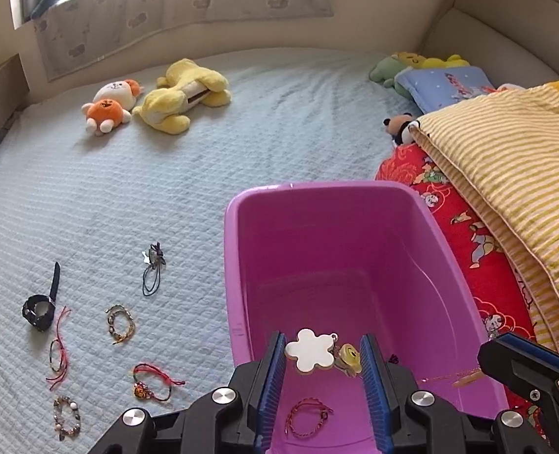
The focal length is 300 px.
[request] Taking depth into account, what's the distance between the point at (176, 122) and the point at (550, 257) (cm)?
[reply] 76.7
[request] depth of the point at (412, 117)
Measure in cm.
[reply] 72.2
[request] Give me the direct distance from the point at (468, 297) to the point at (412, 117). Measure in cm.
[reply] 60.3
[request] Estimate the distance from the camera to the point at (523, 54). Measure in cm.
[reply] 62.2
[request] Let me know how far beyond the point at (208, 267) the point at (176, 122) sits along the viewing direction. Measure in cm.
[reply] 20.1
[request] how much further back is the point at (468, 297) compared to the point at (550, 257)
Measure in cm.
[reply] 8.1
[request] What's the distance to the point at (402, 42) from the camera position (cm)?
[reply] 109.8
